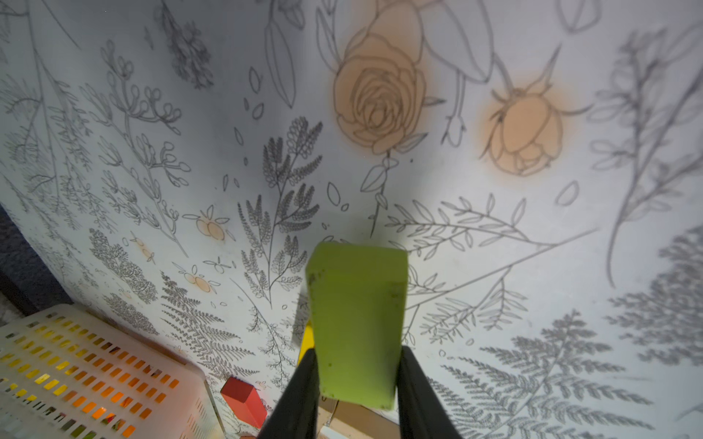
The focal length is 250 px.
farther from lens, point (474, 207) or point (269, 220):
point (269, 220)
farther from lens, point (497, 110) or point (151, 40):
point (151, 40)
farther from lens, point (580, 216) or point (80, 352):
point (80, 352)
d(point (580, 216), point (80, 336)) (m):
0.418
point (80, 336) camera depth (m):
0.259
